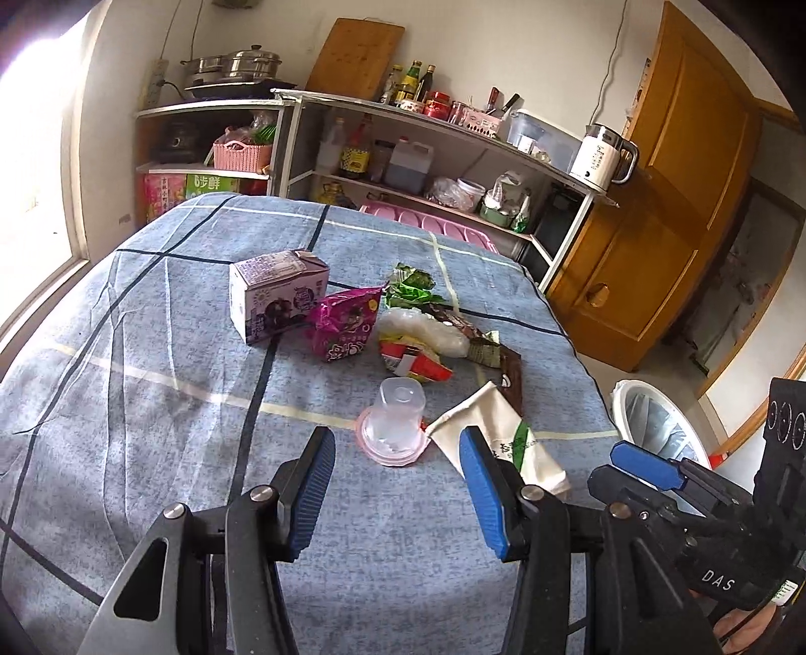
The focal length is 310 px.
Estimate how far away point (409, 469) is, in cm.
18.0
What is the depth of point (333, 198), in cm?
120.6
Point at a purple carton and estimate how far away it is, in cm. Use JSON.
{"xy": [277, 295], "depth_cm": 20.7}
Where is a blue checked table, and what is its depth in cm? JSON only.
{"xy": [151, 383], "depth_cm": 15.9}
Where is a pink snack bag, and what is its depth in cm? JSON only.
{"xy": [348, 323], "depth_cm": 19.9}
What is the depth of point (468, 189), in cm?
111.3
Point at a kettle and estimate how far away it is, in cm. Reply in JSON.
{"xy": [602, 159], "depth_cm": 68.8}
